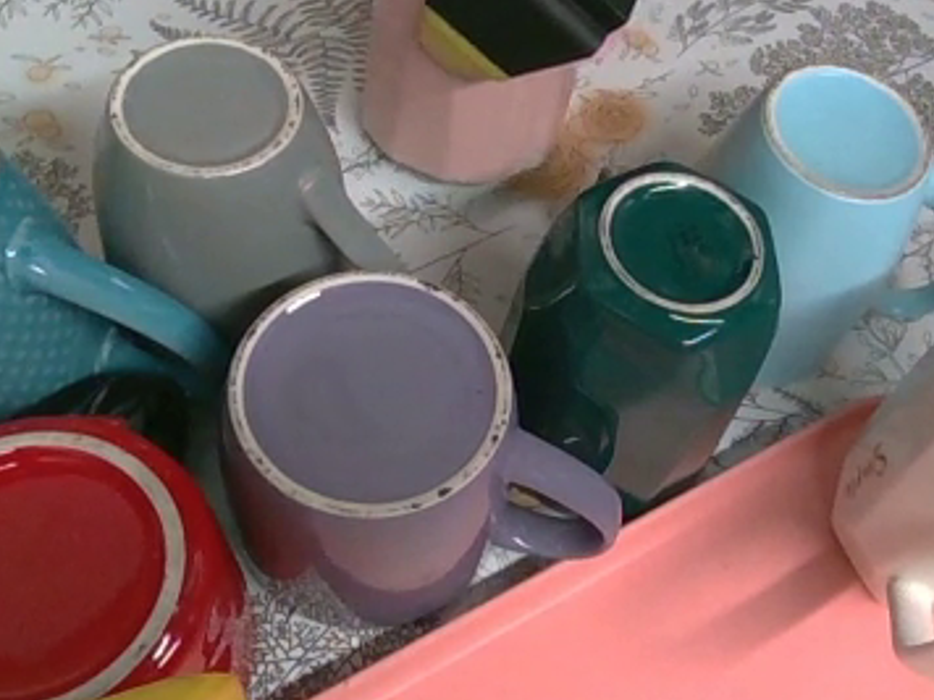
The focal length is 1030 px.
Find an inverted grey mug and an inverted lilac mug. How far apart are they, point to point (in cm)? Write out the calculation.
Inverted grey mug: pixel (208, 145), depth: about 27.9 cm
Inverted lilac mug: pixel (376, 433), depth: about 26.5 cm
Gap in the image plane: about 9.2 cm
Depth gap = 27.9 - 26.5 = 1.4 cm
Straight-line distance = sqrt(gap in the image plane^2 + depth gap^2) = sqrt(9.2^2 + 1.4^2) = 9.3 cm
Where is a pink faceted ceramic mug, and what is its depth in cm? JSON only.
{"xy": [421, 56], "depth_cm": 35.4}
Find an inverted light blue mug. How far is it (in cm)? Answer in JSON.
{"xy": [859, 184], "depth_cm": 31.6}
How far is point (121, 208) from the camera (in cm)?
28.8
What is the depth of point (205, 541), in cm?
24.6
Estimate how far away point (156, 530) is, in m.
0.24
